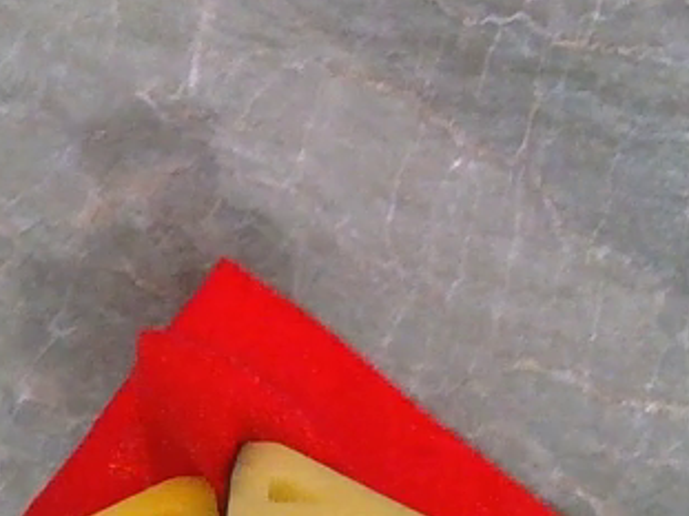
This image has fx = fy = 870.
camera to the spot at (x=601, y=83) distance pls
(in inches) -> 7.8 inches
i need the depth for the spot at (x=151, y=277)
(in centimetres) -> 18.2 centimetres
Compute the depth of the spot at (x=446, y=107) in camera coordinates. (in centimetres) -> 19.1 centimetres
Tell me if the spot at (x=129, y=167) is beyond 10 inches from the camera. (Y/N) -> N
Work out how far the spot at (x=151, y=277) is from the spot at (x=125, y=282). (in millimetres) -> 6 millimetres
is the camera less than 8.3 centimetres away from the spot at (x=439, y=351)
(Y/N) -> N
